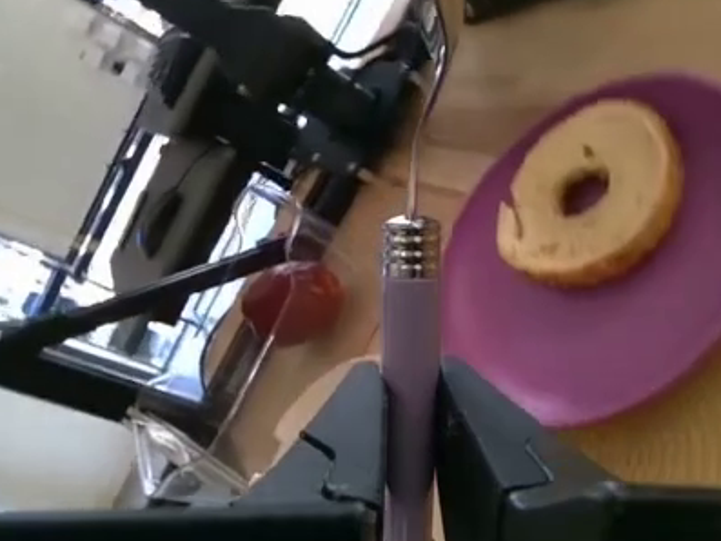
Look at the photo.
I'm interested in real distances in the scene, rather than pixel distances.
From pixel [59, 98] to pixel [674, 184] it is 3.178 meters.
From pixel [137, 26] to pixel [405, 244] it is 3.297 meters.
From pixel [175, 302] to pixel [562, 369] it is 0.395 meters.
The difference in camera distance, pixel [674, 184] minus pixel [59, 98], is -2.599 meters.
